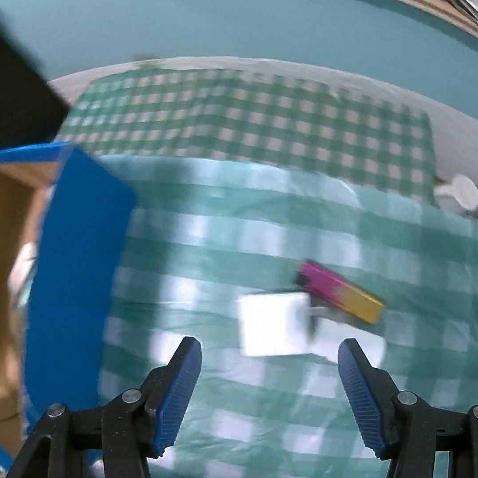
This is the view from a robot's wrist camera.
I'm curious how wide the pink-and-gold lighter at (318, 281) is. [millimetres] 23 millimetres
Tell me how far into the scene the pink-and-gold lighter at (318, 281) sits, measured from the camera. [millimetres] 224 millimetres
